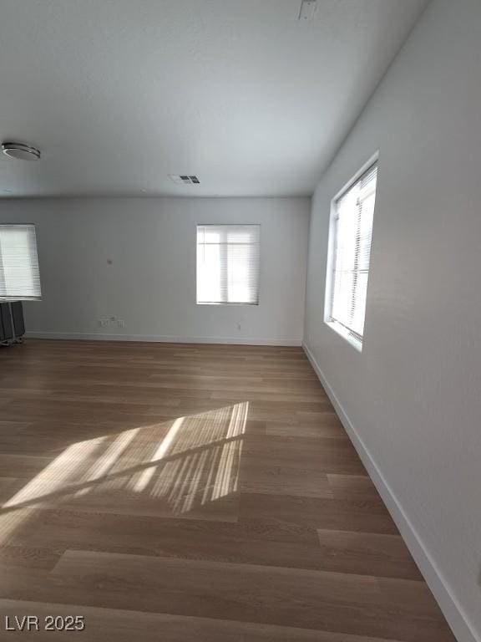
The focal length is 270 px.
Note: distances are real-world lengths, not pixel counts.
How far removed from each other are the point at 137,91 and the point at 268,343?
4.14 meters

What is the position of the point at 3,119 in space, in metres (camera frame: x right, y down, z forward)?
(-2.12, -1.81, 2.38)

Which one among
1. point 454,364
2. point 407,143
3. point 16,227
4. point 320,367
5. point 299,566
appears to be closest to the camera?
point 454,364

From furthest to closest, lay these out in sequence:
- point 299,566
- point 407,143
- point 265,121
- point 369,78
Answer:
point 265,121
point 369,78
point 407,143
point 299,566

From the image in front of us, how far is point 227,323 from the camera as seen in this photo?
207 inches

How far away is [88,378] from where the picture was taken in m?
3.53

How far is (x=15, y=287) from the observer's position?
551 cm

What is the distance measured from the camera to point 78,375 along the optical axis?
11.8ft

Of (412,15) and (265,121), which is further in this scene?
(265,121)

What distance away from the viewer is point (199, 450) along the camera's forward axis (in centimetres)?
212

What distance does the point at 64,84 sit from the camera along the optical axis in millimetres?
1918

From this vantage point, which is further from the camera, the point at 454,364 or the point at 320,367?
the point at 320,367

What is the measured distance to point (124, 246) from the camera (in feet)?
17.0

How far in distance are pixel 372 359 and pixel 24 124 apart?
12.0 ft

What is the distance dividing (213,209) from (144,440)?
411 centimetres

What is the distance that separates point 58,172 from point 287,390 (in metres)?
4.37

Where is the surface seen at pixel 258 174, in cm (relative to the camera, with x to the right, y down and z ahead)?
(25, -204, 370)

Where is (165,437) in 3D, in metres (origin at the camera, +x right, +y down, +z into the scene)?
(-0.64, 1.00, 2.29)

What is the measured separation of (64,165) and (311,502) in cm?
459

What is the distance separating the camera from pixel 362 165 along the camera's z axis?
2.23 m

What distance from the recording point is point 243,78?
1.85 meters

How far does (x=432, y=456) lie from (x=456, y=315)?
0.65m

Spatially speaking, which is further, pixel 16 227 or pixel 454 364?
pixel 16 227
